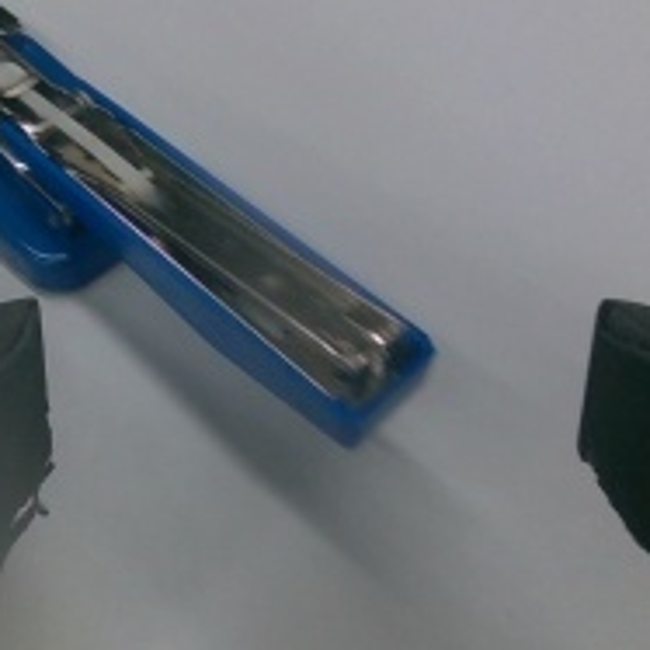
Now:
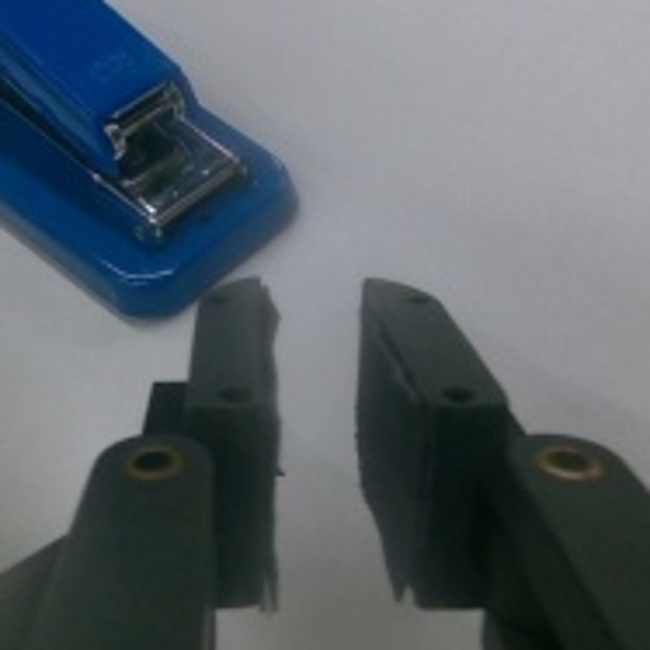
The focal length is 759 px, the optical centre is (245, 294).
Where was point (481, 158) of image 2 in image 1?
[346, 177]
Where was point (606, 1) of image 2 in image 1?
[473, 51]
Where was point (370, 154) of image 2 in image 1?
[256, 166]
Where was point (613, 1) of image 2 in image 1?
[479, 52]
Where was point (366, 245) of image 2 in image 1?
hidden
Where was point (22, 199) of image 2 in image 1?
out of view
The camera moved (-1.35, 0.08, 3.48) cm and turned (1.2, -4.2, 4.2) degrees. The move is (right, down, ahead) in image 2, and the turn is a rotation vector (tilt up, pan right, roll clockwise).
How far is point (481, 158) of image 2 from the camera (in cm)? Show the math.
Same point in image 1: (346, 177)
Lens distortion: small
With the camera's turn undone = (346, 177) rotated by (-1.2, 4.2, -4.2) degrees = (394, 183)
Shift in x = 394 - 481 = -87 px
Pixels from centre = 394 - 245 = 149 px
Depth = (focal length * move right - pixels from centre * move ahead) / shift = (759 * (-1.35) - 149 * 3.48) / (-87) = (-1024.65 - 518.52) / (-87) = -1543.17 / (-87) = 17.7 cm
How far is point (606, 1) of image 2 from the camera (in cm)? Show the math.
Same point in image 1: (473, 51)
Lens distortion: small
With the camera's turn undone = (473, 51) rotated by (-1.2, 4.2, -4.2) degrees = (515, 44)
Shift in x = 515 - 606 = -91 px
Pixels from centre = 515 - 245 = 270 px
Depth = (focal length * move right - pixels from centre * move ahead) / shift = (759 * (-1.35) - 270 * 3.48) / (-91) = (-1024.65 - 939.6) / (-91) = -1964.25 / (-91) = 21.6 cm
